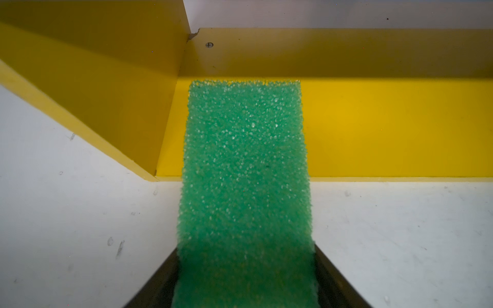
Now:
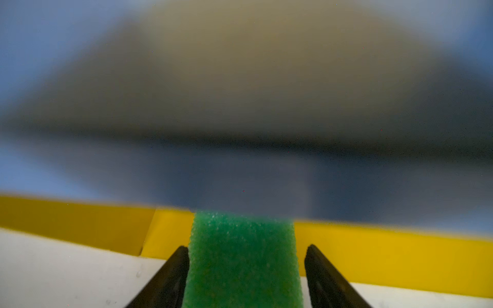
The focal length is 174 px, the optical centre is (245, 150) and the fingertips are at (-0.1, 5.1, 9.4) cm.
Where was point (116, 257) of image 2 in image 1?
[133, 182]
